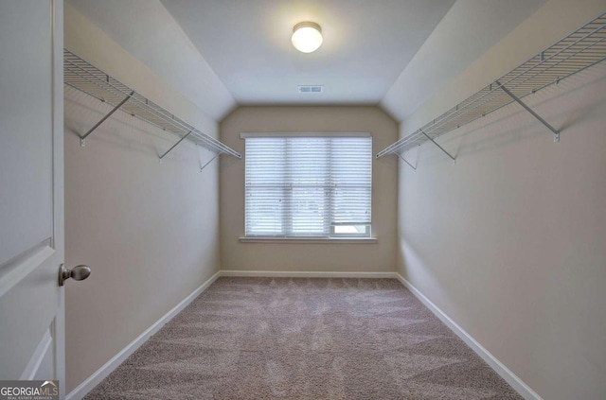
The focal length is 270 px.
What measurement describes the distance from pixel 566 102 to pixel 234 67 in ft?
8.34

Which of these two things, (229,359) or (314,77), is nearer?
(229,359)

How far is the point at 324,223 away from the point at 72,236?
291cm

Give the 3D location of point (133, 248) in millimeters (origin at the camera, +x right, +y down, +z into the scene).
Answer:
(-1258, 357, 1979)

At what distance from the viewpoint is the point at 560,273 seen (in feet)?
4.51

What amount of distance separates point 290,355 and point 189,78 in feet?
8.47

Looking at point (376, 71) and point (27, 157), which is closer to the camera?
point (27, 157)

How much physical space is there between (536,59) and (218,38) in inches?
84.3

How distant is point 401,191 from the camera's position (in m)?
3.70

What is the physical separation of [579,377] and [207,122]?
3.77 m

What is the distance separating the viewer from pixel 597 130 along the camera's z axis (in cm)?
121

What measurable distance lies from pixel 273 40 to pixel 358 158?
6.89 feet

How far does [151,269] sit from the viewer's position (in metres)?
2.21

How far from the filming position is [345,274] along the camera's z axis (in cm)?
385

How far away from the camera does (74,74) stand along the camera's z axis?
1.44 meters

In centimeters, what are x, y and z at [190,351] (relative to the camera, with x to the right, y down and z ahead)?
(-84, 114, 201)

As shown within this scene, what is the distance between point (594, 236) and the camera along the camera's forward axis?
121 centimetres

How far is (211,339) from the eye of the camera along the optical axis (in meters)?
2.17

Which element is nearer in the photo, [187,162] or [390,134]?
[187,162]

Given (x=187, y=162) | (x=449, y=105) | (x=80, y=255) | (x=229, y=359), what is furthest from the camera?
(x=187, y=162)

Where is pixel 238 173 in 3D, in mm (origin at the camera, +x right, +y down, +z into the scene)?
(-941, -385, 3881)

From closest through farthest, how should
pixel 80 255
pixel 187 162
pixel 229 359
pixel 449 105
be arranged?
pixel 80 255 → pixel 229 359 → pixel 449 105 → pixel 187 162

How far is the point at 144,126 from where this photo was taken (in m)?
2.11
